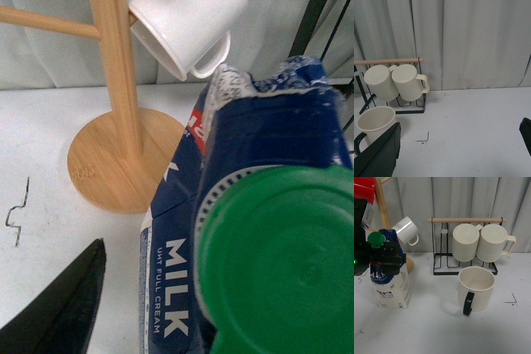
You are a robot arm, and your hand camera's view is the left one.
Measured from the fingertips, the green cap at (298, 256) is 5.6 cm away.
